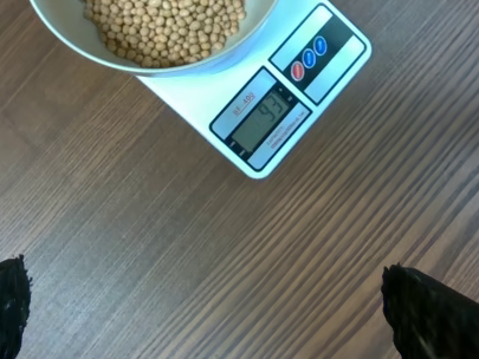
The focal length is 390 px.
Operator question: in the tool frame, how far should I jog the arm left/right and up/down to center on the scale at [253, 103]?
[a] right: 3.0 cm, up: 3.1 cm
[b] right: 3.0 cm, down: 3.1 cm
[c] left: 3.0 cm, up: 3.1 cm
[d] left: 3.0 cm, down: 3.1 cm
b
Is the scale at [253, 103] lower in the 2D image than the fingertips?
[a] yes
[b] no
b
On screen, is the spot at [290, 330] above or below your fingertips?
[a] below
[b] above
a
